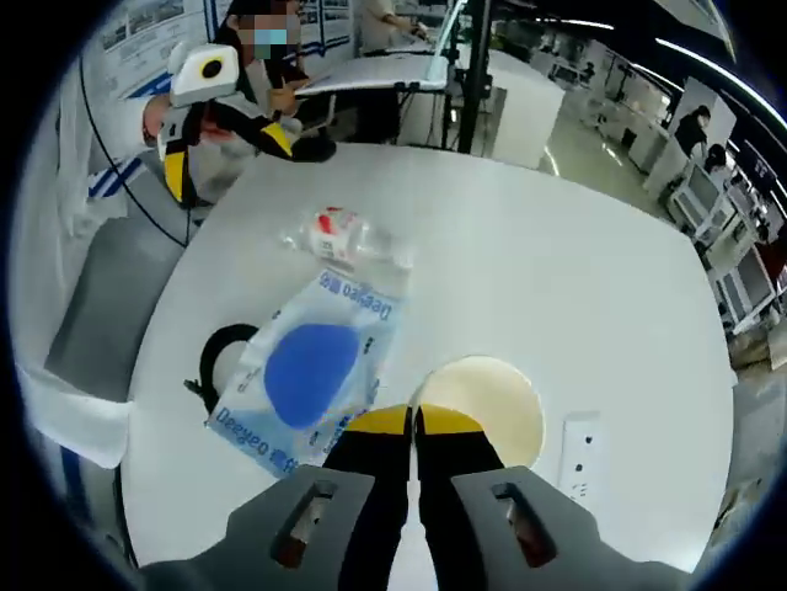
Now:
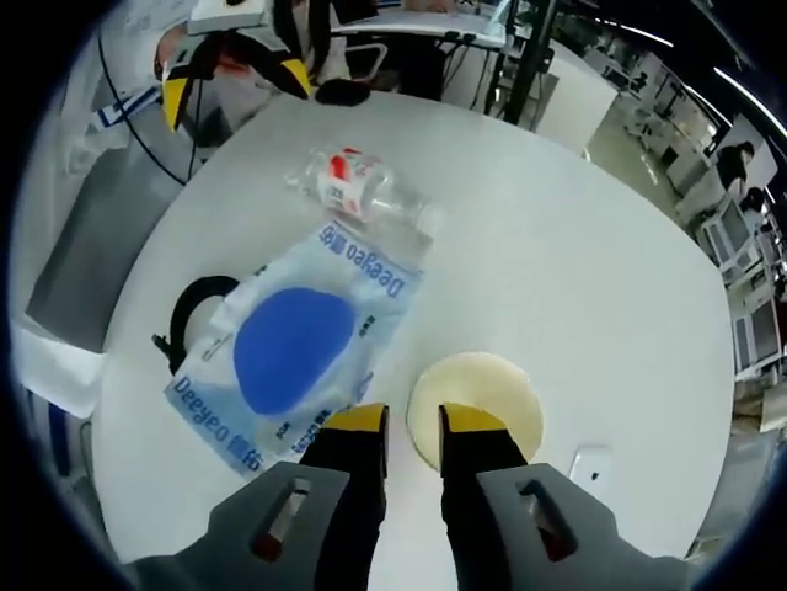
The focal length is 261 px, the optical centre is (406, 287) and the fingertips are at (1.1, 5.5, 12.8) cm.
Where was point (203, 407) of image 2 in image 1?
[244, 430]
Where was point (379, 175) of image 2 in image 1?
[359, 226]
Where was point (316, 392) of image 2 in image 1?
[336, 403]
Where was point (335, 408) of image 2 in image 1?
[353, 413]
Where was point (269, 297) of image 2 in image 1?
[287, 334]
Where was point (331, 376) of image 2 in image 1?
[346, 389]
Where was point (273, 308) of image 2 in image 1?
[291, 342]
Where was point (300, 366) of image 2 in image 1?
[320, 384]
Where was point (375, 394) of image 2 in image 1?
[386, 399]
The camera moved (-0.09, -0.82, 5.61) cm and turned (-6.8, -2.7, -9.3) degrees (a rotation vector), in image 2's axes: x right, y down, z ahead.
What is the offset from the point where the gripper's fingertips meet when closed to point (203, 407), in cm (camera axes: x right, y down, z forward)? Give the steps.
Match in image 1: (244, 430)
Lens distortion: too large to triangulate
Estimated depth ≈ 13.2 cm
Right of the camera ≈ -15.0 cm
Down from the camera ≈ 8.9 cm
Offset = (right, down, depth) - fingertips = (-15.0, 8.9, 13.2) - (1.1, 5.5, 12.8) = (-16.1, 3.4, 0.4) cm
Would the fingertips close on that exact spot? no
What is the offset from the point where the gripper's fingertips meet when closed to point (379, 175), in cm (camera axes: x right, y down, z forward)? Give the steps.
Match in image 1: (359, 226)
Lens distortion: too large to triangulate
Estimated depth ≈ 20.4 cm
Right of the camera ≈ -2.3 cm
Down from the camera ≈ -9.4 cm
Offset = (right, down, depth) - fingertips = (-2.3, -9.4, 20.4) - (1.1, 5.5, 12.8) = (-3.4, -14.9, 7.6) cm
Would the fingertips close on that exact spot? no
